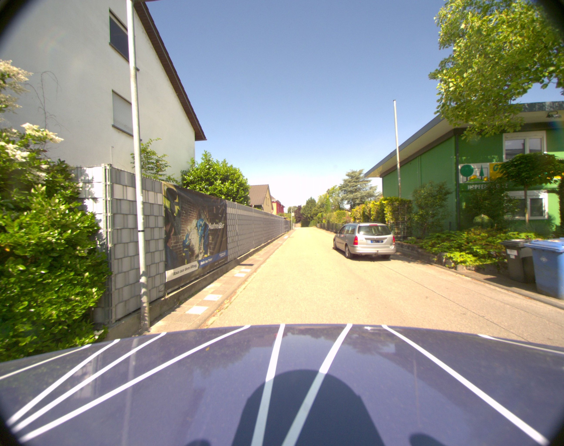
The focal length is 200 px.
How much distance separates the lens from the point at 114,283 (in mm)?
2650

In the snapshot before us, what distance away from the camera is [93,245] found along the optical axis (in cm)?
245

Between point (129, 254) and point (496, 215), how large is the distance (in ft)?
40.7

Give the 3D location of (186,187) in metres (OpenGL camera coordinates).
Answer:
(-5.31, 2.08, -10.89)

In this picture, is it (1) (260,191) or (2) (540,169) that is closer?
(2) (540,169)

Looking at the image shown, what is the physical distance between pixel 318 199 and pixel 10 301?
72624 millimetres

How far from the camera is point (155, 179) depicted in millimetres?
7475

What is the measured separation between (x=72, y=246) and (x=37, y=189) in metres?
0.74

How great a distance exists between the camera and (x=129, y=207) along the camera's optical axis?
9.31 ft

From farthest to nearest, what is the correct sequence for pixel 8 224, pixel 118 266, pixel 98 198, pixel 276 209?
1. pixel 276 209
2. pixel 118 266
3. pixel 98 198
4. pixel 8 224

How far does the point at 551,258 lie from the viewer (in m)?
3.66

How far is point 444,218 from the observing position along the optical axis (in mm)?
8949

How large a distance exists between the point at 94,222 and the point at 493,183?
569 inches

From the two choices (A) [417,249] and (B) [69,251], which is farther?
(A) [417,249]

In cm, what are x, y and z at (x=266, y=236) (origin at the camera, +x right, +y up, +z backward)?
(-113, -74, -1347)

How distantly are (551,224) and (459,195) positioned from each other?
170 inches

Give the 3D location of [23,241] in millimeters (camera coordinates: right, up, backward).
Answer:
(-2481, -154, -1892)

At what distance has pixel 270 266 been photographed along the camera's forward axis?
7.92 metres

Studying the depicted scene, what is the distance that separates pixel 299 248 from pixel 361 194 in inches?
1887

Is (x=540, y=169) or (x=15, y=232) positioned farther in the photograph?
(x=540, y=169)

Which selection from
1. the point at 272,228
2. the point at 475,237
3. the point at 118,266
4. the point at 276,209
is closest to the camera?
the point at 118,266

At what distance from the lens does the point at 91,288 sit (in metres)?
2.35

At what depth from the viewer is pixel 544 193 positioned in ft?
30.6
